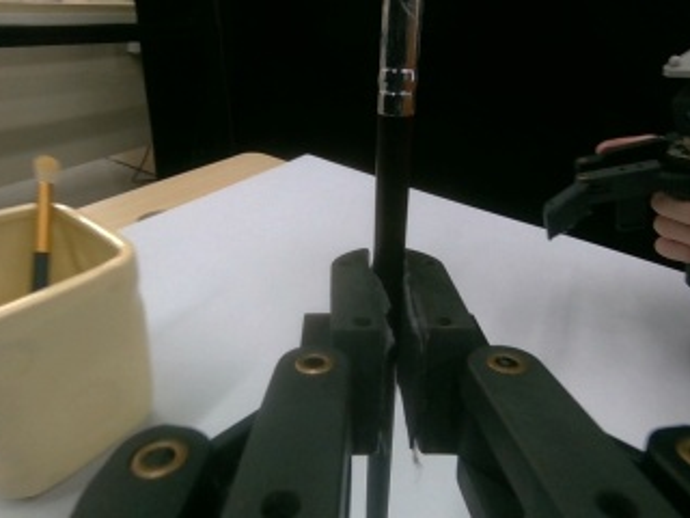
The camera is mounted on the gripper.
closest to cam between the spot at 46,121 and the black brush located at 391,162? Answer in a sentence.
Of the two, the spot at 46,121 and the black brush located at 391,162, the one nearest the camera is the black brush located at 391,162.
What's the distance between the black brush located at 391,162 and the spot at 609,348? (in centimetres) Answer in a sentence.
Going straight from the black brush located at 391,162 to the spot at 609,348 covers 36.4cm.
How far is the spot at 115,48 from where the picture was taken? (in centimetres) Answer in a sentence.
From the lens, the spot at 115,48 is about 154.6cm away.
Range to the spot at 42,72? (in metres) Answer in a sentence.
From the viewpoint of this photo, the spot at 42,72 is 1.367m away.
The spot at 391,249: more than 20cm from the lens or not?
no
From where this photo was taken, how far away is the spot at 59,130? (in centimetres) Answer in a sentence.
The camera sees the spot at 59,130 at a depth of 147.9cm.
